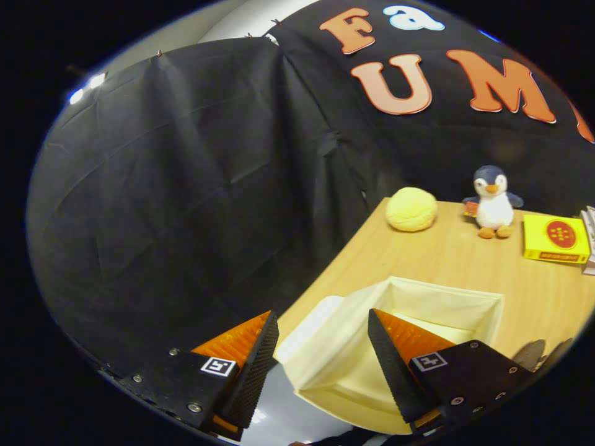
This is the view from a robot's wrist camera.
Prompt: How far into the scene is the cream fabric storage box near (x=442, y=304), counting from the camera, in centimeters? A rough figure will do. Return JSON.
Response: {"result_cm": 22}

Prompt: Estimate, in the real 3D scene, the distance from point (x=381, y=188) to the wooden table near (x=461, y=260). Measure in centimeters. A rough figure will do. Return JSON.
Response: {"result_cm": 70}

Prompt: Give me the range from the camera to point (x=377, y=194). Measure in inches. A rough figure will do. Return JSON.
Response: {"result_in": 41}

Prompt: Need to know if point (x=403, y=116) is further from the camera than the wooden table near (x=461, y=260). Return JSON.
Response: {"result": true}

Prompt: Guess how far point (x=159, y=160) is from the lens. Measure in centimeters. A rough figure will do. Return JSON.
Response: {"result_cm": 56}

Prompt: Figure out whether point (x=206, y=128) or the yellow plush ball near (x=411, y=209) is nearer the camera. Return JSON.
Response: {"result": "yellow plush ball near (x=411, y=209)"}

